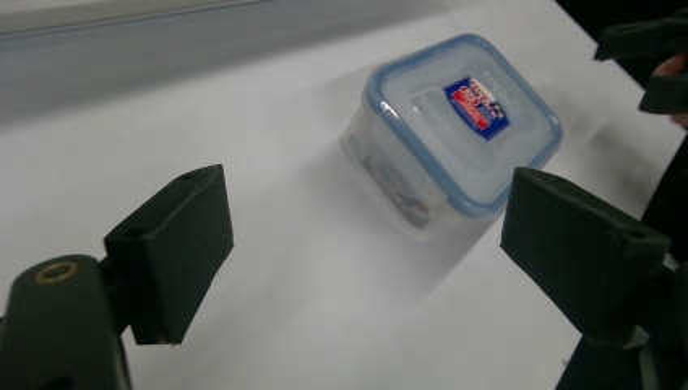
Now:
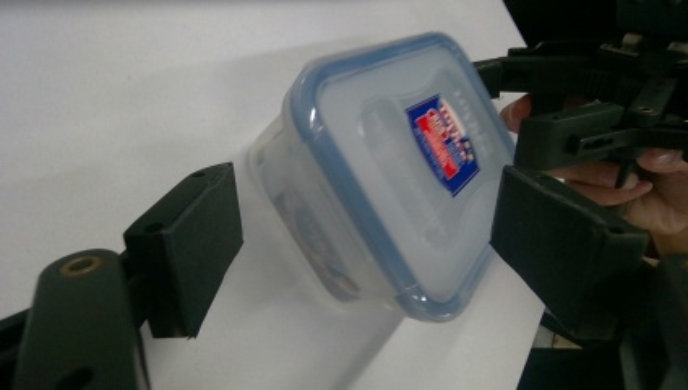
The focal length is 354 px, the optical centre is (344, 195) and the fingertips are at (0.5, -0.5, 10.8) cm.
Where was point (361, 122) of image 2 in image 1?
[412, 100]
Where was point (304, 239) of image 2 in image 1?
[387, 184]
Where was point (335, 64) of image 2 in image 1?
[390, 67]
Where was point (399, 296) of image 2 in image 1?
[450, 199]
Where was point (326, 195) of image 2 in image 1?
[396, 146]
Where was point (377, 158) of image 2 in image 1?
[426, 121]
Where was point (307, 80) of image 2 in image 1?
[373, 80]
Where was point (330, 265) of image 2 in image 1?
[405, 196]
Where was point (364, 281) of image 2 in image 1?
[428, 197]
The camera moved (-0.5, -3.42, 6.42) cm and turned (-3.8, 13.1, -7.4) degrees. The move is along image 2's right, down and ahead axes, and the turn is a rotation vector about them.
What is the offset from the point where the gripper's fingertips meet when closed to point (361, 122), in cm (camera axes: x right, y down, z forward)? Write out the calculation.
In image 1: (412, 100)
Lens distortion: small
Corrected for the turn = (412, 100) rotated by (3.8, -13.1, 7.4) degrees = (344, 81)
Shift in y = 81 − 122 = -41 px
Pixels from centre = 81 − 195 = -114 px
Depth = (focal length × move down − pixels from centre × move ahead) / shift = (354 × (-3.42) − (-114) × 6.42) / (-41) = (-1210.68 − (-731.88)) / (-41) = -478.8 / (-41) = 11.7 cm
Right of the camera = (x − centre x) × depth / focal length = (361 − 344) × 11.7 / 354 = 0.6 cm
Down from the camera = (y − centre y) × depth / focal length = (122 − 195) × 11.7 / 354 = -2.4 cm
Offset = (right, down, depth) − fingertips = (0.6, -2.4, 11.7) − (0.5, -0.5, 10.8) = (0.1, -1.9, 0.9) cm
Between the fingers? maybe
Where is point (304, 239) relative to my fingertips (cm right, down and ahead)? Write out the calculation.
In image 1: (387, 184)
Lens distortion: small
Corrected for the turn = (387, 184) rotated by (3.8, -13.1, 7.4) degrees = (309, 161)
Shift in y = 161 − 239 = -78 px
Pixels from centre = 161 − 195 = -34 px
Depth = (focal length × move down − pixels from centre × move ahead) / shift = (354 × (-3.42) − (-34) × 6.42) / (-78) = (-1210.68 − (-218.28)) / (-78) = -992.4 / (-78) = 12.7 cm
Right of the camera = (x − centre x) × depth / focal length = (304 − 344) × 12.7 / 354 = -1.4 cm
Down from the camera = (y − centre y) × depth / focal length = (239 − 195) × 12.7 / 354 = 1.6 cm
Offset = (right, down, depth) − fingertips = (-1.4, 1.6, 12.7) − (0.5, -0.5, 10.8) = (-1.9, 2.1, 1.9) cm
Between the fingers? no
